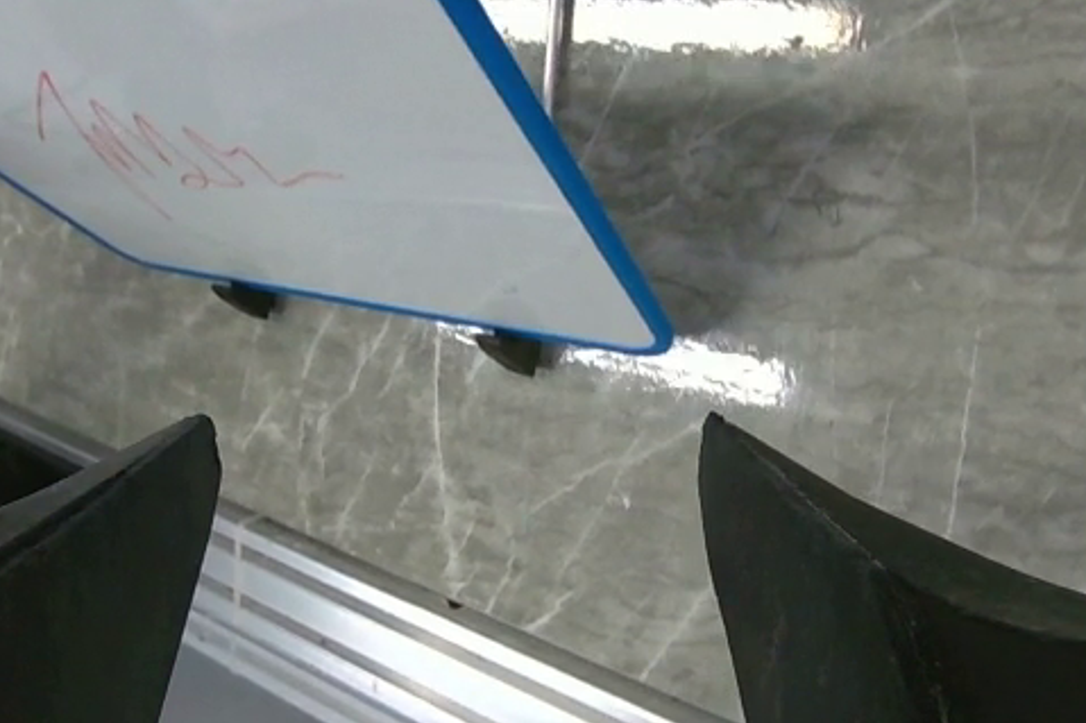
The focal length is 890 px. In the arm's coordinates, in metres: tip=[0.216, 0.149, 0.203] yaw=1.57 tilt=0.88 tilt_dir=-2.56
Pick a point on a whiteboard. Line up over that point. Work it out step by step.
Whiteboard: at (236, 62)
Going straight down, the gripper lands at: (787, 302)
Offset right in the image ≈ -0.093 m
Offset up in the image ≈ 0.071 m
Image right, in the arm's axes = (cos(yaw), sin(yaw)) = (cos(1.57), sin(1.57)) = (0.001, 1.000)
Image up, in the arm's axes = (-sin(yaw), cos(yaw)) = (-1.000, 0.001)
Move = offset right × image right + offset up × image up = -0.093 × (0.001, 1.000) + 0.071 × (-1.000, 0.001) = (-0.071, -0.093) m
Target = tip + move = (0.216, 0.149) + (-0.071, -0.093) = (0.145, 0.056) m
Length of the move = √((-0.071)² + (-0.093)²) = 0.117 m
Lined up before the move (within 0.02 m)? 0.117 ≥ 0.02, so no
